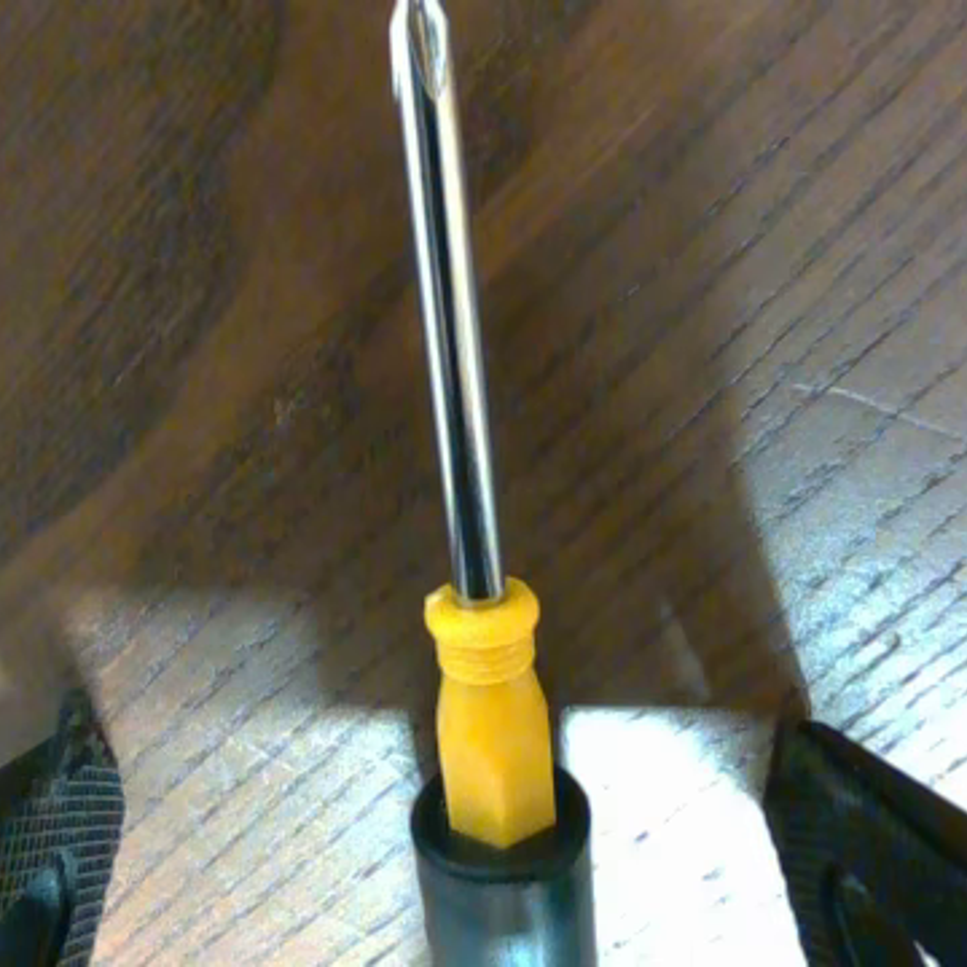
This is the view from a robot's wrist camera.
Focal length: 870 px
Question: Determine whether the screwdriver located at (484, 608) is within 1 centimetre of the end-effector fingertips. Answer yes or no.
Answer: No.

